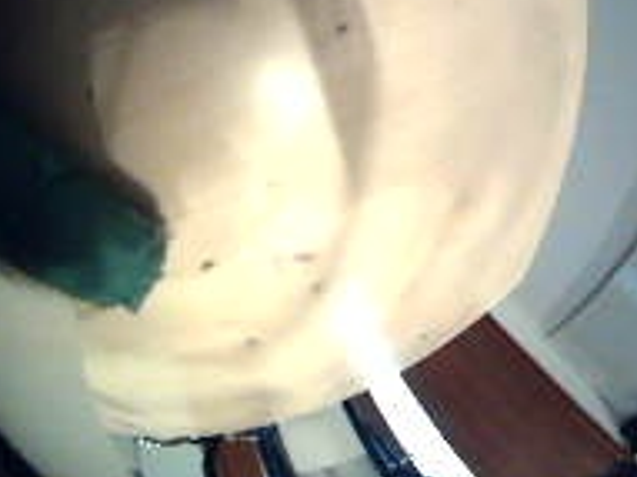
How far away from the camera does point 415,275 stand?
0.13 meters

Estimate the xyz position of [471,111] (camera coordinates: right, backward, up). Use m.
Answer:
(0.056, -0.071, 0.042)

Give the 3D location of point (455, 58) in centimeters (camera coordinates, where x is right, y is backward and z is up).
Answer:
(4.2, -5.5, 5.2)

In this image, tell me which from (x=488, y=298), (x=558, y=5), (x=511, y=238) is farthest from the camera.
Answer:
(x=488, y=298)

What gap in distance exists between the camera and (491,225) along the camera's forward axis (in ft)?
0.44

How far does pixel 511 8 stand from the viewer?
4.6 centimetres

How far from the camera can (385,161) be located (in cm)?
7.4

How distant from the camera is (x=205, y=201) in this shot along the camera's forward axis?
0.07 meters

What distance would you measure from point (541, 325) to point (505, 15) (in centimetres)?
143.8

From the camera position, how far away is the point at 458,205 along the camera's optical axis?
10.5cm

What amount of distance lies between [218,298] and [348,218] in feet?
0.18

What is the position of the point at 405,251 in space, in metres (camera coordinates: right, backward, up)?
(0.038, -0.112, -0.007)

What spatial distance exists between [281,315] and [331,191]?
0.06m

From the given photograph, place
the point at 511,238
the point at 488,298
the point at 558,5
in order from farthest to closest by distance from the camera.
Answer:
the point at 488,298
the point at 511,238
the point at 558,5

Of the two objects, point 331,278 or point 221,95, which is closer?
point 221,95

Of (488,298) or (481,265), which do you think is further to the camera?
(488,298)

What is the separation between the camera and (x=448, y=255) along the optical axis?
133 mm

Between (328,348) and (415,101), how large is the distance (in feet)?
0.47

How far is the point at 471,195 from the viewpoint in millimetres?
105

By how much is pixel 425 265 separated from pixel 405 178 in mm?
64

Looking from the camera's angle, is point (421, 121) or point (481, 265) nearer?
point (421, 121)

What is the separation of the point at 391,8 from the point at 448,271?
14.6 cm

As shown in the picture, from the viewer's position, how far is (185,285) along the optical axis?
0.09m
